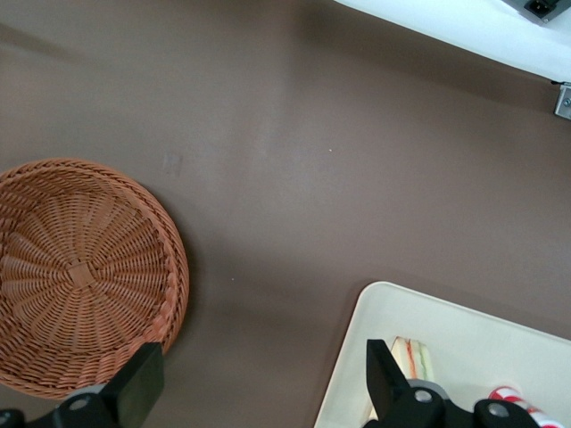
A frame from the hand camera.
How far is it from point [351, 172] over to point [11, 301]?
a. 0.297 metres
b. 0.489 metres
b
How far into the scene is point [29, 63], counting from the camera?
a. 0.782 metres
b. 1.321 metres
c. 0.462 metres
c
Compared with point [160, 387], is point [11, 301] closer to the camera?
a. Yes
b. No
b
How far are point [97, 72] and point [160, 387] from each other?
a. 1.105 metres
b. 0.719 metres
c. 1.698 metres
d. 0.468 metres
d
